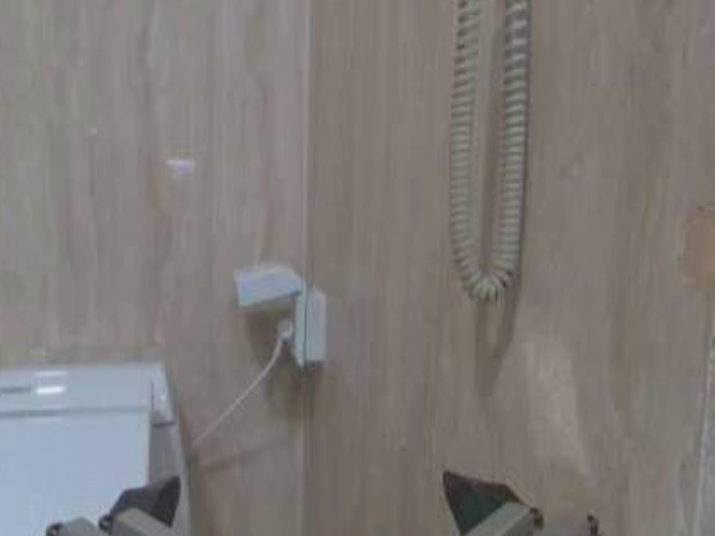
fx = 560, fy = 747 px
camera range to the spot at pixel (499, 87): 489 millimeters
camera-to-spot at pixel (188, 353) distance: 1003 millimeters
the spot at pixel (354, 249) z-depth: 829 millimeters
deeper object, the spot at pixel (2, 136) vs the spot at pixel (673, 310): the spot at pixel (2, 136)
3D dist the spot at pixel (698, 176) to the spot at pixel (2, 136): 989 millimeters
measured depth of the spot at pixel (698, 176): 322 millimeters
